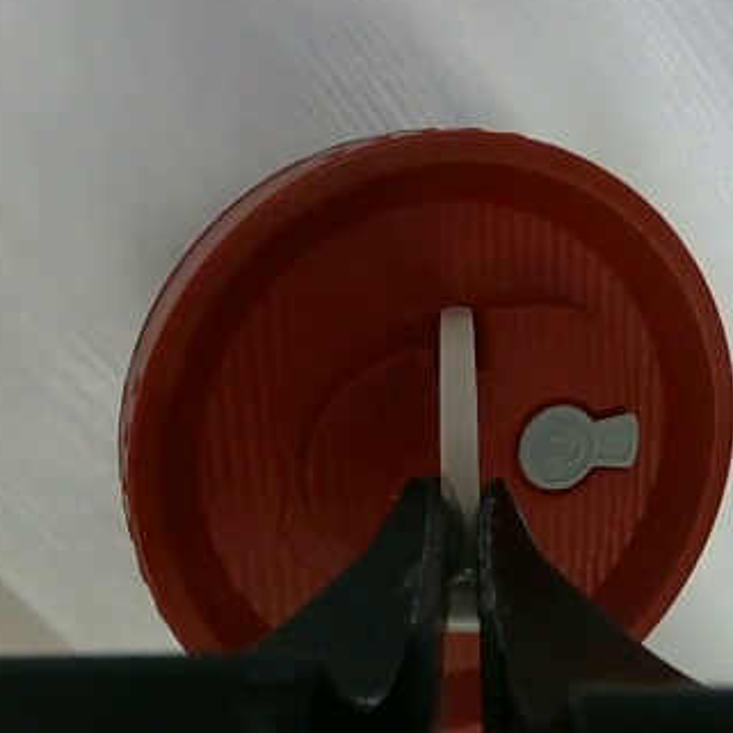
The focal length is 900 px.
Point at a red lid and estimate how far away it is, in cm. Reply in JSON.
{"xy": [282, 419], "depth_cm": 14.5}
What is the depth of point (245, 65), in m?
0.225
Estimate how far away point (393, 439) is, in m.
0.151
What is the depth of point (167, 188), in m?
0.225
